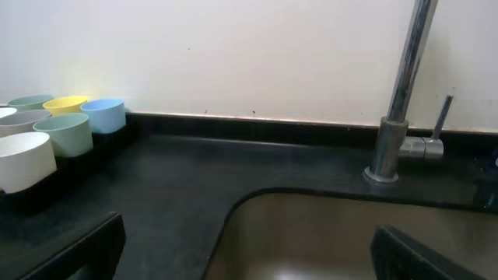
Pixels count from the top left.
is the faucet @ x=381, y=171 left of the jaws No
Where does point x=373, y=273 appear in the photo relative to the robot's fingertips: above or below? Below
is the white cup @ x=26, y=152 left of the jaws Yes
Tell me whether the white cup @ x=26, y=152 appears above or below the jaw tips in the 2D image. Above
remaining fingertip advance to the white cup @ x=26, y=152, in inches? Roughly 7.8 inches
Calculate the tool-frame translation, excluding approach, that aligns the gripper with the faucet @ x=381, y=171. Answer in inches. Right by 7.7 inches, then down by 5.7 inches
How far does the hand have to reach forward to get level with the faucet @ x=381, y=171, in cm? Roughly 24.6 centimeters
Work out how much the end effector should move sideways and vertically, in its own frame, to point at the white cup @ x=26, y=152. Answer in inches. Left by 11.2 inches, then down by 3.5 inches
